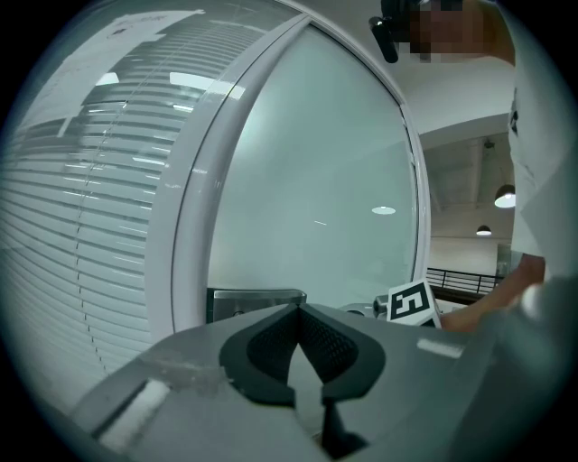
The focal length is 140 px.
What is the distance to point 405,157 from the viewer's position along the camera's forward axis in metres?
0.575

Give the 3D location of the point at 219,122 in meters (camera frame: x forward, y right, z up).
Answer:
(0.144, -0.100, 0.151)

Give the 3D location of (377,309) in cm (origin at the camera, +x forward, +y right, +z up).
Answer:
(17.4, 13.2, -11.9)

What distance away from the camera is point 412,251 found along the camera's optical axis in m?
0.584

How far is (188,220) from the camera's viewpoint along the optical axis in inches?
5.39

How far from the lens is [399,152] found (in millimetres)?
530

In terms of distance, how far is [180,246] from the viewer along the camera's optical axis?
5.21 inches

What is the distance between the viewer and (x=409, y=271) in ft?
1.877

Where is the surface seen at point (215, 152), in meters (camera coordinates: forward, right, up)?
(0.148, -0.099, 0.104)

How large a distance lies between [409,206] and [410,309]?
0.667m

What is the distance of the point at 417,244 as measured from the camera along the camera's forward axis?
607 millimetres

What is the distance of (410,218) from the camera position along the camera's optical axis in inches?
22.04

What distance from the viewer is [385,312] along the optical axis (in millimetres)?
162
